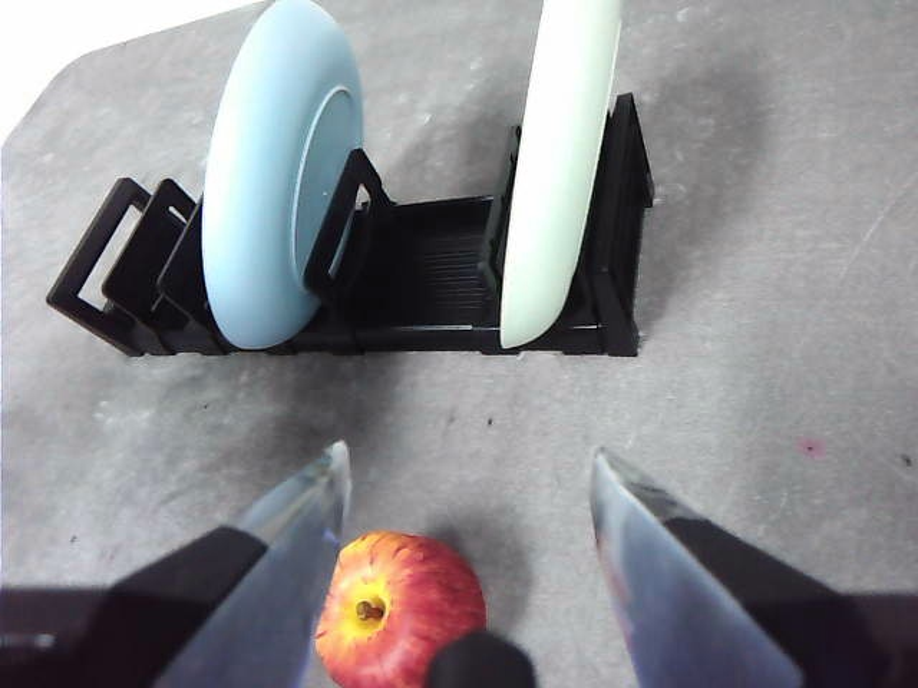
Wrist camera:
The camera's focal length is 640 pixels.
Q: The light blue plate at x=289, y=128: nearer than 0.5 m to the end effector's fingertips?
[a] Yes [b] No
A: a
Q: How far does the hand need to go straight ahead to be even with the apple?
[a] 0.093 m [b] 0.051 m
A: a
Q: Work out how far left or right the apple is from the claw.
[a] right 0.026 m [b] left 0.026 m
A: b
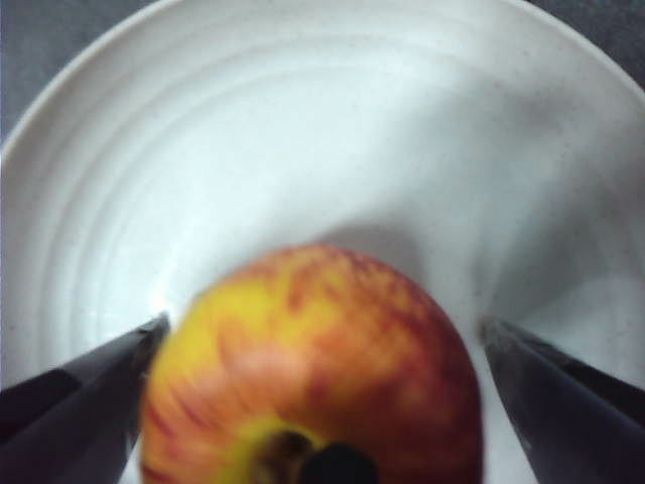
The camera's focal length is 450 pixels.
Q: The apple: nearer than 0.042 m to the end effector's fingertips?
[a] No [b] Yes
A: a
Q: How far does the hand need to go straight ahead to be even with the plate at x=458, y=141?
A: 0.009 m
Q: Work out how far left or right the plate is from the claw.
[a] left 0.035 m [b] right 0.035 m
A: b
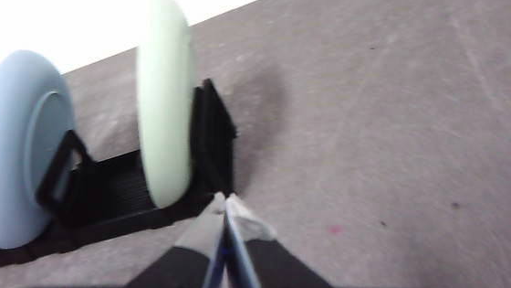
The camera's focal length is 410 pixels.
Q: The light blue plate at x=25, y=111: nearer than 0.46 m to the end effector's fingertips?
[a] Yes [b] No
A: a
